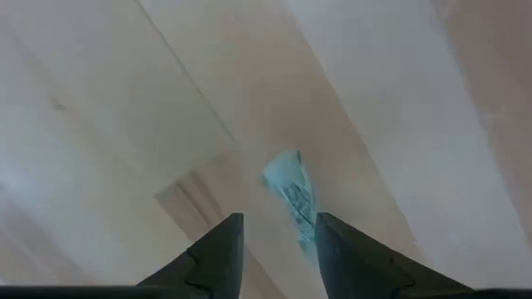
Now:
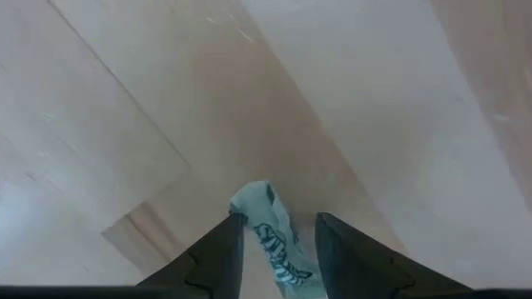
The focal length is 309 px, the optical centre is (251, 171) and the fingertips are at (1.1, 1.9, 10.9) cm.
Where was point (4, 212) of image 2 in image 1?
[67, 174]
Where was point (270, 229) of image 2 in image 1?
[297, 190]
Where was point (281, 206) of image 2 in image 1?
[305, 171]
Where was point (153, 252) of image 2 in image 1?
[197, 216]
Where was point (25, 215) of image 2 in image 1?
[84, 178]
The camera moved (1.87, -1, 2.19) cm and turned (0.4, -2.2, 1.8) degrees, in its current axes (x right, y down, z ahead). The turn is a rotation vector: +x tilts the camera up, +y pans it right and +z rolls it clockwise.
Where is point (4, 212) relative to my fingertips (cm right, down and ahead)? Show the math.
Same point in image 1: (67, 174)
Lens distortion: small
Without the rotation = (67, 174) rotated by (-0.4, 2.2, -1.8) degrees = (83, 182)
Disparity in x = 83 − 4 = 79 px
Pixels from centre = 83 − 251 = -168 px
Depth = (focal length × move right − pixels from centre × move ahead) ÷ disparity = (309 × 1.87 − (-168) × 2.19) ÷ 79 = (577.83 − (-367.92)) ÷ 79 = 945.75 ÷ 79 = 12.0 cm
Right of the camera = (x − centre x) × depth ÷ focal length = (4 − 251) × 12.0 ÷ 309 = -9.6 cm
Down from the camera = (y − centre y) × depth ÷ focal length = (212 − 171) × 12.0 ÷ 309 = 1.6 cm
From the fingertips = (right, down, depth) − fingertips = (-9.6, 1.6, 12.0) − (1.1, 1.9, 10.9) = (-10.7, -0.3, 1.1) cm
If I closed now, would that point be between the fingertips? no
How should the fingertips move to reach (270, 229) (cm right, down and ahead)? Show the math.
Same point in image 1: (297, 190)
Lens distortion: small
Without the rotation = (297, 190) rotated by (-0.4, 2.2, -1.8) degrees = (310, 191)
Disparity in x = 310 − 270 = 40 px
Pixels from centre = 310 − 251 = 59 px
Depth = (focal length × move right − pixels from centre × move ahead) ÷ disparity = (309 × 1.87 − 59 × 2.19) ÷ 40 = (577.83 − 129.21) ÷ 40 = 448.62 ÷ 40 = 11.2 cm
Right of the camera = (x − centre x) × depth ÷ focal length = (270 − 251) × 11.2 ÷ 309 = 0.7 cm
Down from the camera = (y − centre y) × depth ÷ focal length = (229 − 171) × 11.2 ÷ 309 = 2.1 cm
From the fingertips = (right, down, depth) − fingertips = (0.7, 2.1, 11.2) − (1.1, 1.9, 10.9) = (-0.4, 0.2, 0.3) cm
If I closed now, would that point be between the fingertips? yes
